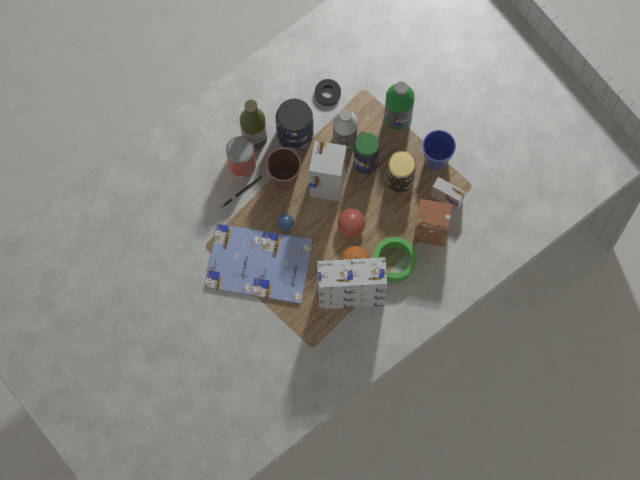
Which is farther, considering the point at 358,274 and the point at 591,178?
the point at 591,178

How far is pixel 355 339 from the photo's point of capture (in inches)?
167.51

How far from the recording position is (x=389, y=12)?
4476 mm

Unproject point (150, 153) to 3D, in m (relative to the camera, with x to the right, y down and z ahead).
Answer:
(-0.406, -0.207, 4.379)

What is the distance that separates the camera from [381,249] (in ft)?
14.02

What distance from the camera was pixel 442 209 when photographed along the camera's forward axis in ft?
13.78

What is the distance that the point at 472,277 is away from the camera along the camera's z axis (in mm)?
4294

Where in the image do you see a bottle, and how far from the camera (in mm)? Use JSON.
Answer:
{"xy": [345, 128], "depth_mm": 4256}

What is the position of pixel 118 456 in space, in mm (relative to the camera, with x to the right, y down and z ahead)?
(-460, 495, 4182)

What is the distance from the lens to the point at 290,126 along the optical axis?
425.1 cm

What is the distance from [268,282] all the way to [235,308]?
9.8 centimetres

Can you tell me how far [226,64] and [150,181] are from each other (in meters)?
0.99

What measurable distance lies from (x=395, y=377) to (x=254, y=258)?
879 mm

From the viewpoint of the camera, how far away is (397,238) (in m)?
4.27

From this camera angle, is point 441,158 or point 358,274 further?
point 441,158

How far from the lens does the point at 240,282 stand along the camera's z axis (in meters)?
4.28

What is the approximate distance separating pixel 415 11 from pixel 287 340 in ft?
2.88
